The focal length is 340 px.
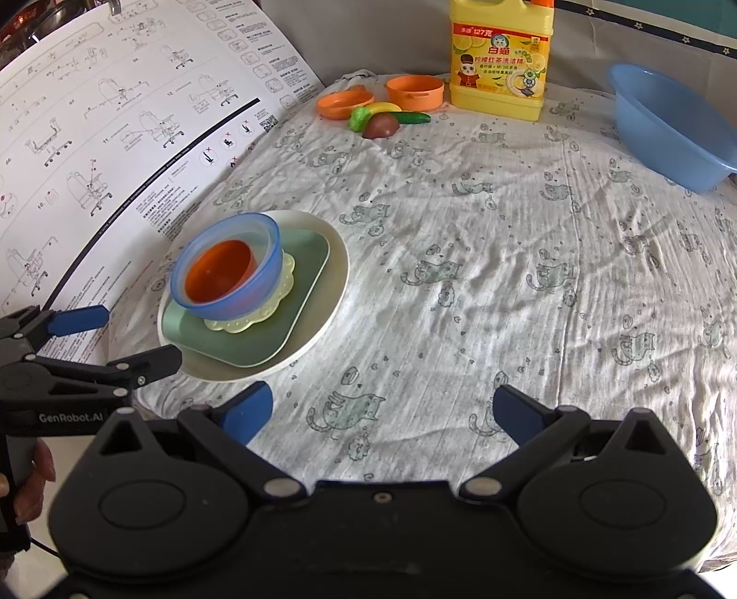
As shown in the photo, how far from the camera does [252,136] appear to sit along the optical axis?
0.507 m

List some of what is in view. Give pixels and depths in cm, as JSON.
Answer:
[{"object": "cat-print cloth", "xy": [460, 276], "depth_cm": 28.2}]

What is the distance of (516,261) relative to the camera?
287mm

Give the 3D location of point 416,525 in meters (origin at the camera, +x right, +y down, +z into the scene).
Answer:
(0.006, 0.036, 0.047)

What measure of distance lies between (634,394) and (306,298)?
0.883 ft

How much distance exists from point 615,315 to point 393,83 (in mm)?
477

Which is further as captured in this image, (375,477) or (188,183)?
(188,183)

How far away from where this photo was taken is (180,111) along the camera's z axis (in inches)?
16.37

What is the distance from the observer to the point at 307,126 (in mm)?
478

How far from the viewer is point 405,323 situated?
261 millimetres

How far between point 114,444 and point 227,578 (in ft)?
0.170

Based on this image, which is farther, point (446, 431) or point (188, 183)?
point (188, 183)

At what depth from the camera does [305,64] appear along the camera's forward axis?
63.2 cm

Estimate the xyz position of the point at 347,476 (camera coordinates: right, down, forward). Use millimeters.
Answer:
(-22, 109, 197)

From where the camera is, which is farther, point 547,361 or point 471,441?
point 547,361

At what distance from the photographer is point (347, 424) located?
21.9 cm

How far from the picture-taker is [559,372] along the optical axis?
0.744 ft

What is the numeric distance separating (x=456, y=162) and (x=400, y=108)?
0.155m
